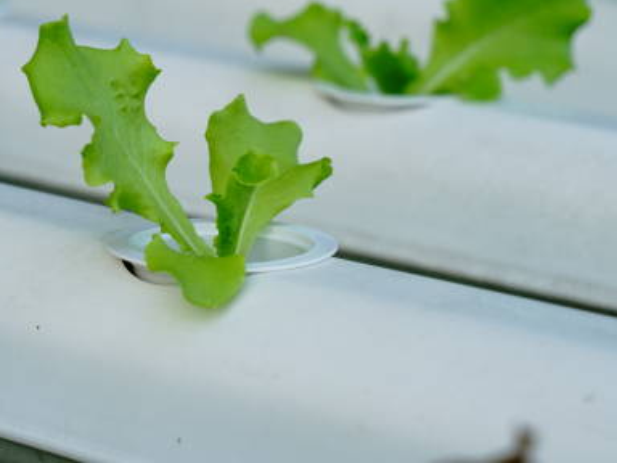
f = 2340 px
Please tell me how long the small sprout in hole at <457, 39> is. Give it in centimetres.
Answer: Approx. 9.0 cm.
